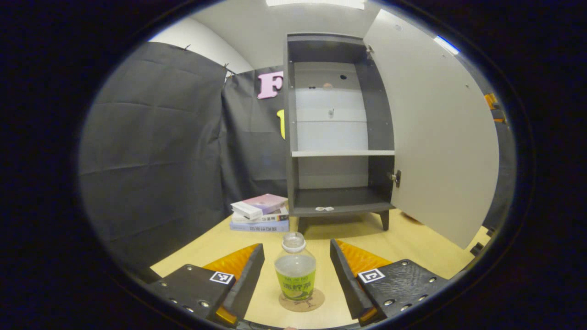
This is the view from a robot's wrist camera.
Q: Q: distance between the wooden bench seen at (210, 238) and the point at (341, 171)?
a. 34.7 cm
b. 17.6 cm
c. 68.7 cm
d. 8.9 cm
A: c.
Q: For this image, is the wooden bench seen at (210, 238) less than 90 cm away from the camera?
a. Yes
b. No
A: a.
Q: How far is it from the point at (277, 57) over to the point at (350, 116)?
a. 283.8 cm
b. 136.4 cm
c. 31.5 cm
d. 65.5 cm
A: a.
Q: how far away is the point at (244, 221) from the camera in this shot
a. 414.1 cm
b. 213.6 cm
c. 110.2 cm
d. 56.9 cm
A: d.
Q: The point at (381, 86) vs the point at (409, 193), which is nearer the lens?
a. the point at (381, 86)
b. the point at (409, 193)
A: b.
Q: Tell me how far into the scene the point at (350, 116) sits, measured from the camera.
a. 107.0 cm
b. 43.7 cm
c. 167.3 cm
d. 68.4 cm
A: d.
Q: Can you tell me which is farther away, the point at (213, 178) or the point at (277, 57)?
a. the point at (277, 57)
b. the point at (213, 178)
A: a.
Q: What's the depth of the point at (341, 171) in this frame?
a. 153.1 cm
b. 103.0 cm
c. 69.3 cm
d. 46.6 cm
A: c.
